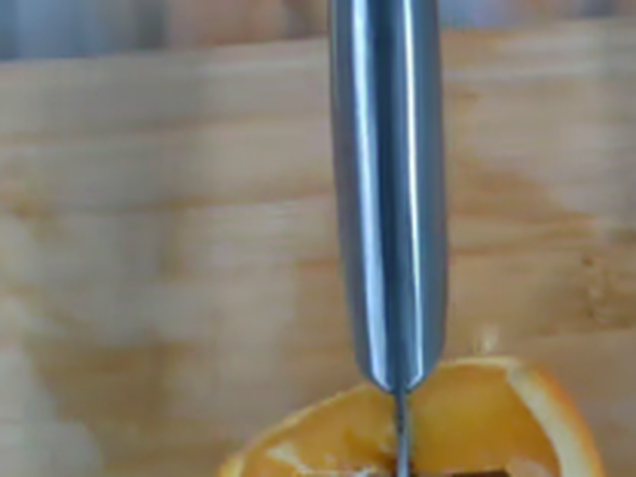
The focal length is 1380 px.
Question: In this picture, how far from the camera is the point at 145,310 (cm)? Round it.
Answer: around 34cm

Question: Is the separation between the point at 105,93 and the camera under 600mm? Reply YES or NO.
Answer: YES

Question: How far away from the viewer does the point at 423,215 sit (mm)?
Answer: around 167mm

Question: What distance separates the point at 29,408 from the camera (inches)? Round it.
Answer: around 13in

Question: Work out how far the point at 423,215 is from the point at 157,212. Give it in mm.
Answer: around 184mm

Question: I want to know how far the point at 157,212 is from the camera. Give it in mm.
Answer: around 343mm

